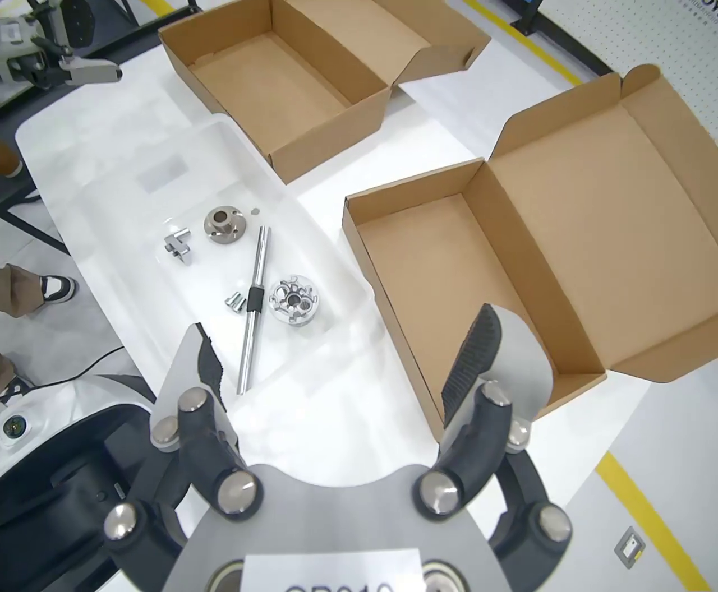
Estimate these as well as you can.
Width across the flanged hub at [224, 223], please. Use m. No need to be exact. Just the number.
0.06
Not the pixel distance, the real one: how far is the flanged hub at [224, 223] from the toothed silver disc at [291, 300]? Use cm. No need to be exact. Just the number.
14
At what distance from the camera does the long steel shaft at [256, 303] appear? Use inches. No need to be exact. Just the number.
13
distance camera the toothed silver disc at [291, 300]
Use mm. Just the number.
344
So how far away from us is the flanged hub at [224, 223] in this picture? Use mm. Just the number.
357
